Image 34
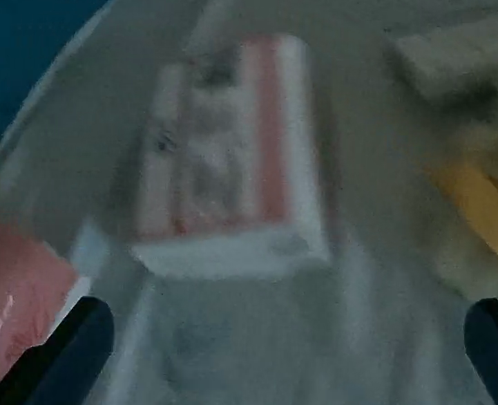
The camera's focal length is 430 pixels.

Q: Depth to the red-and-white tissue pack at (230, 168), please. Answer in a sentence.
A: The distance between the lens and the red-and-white tissue pack at (230, 168) is 188 millimetres.
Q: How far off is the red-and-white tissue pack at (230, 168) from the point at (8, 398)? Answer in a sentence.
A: The 3D distance between the point at (8, 398) and the red-and-white tissue pack at (230, 168) comes to 137 millimetres.
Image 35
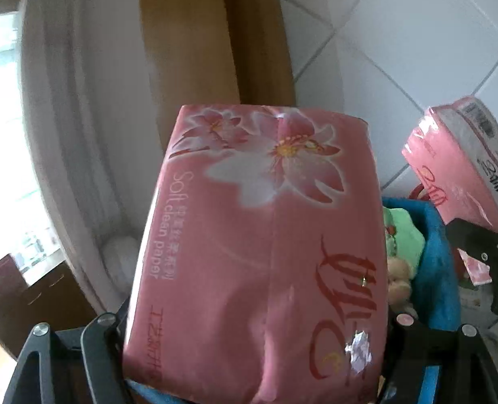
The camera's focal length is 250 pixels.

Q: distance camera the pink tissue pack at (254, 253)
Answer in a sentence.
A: Relative to the camera, the pink tissue pack at (254, 253) sits at a depth of 82 millimetres.
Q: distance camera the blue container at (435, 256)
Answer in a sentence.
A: Along the camera's viewing axis, the blue container at (435, 256) is 324 millimetres out.
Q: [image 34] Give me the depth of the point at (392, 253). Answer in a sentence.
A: The distance from the camera to the point at (392, 253) comes out to 197 millimetres.
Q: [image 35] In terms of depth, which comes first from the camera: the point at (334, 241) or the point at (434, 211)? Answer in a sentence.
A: Of the point at (334, 241) and the point at (434, 211), nearest the camera position is the point at (334, 241).
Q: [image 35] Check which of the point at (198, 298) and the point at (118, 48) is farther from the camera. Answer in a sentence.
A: Looking at the point at (198, 298) and the point at (118, 48), the one further back is the point at (118, 48).
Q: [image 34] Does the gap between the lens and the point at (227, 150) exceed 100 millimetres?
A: yes
